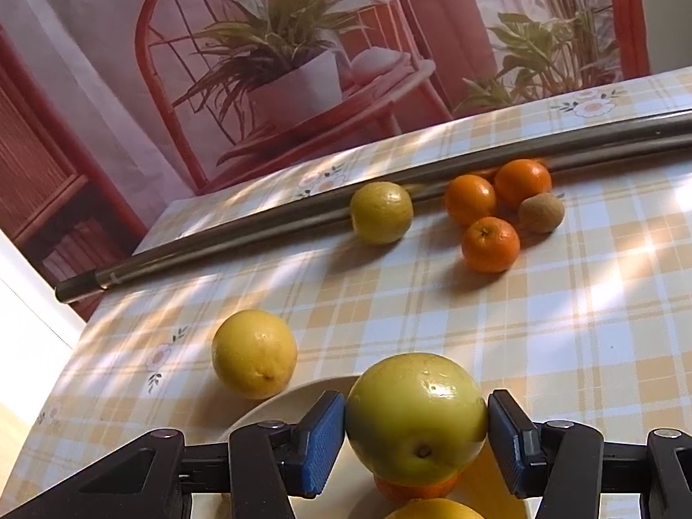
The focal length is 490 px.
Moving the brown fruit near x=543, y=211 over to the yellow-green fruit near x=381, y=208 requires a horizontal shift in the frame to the left.
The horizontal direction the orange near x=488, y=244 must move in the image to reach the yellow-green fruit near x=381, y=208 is left.
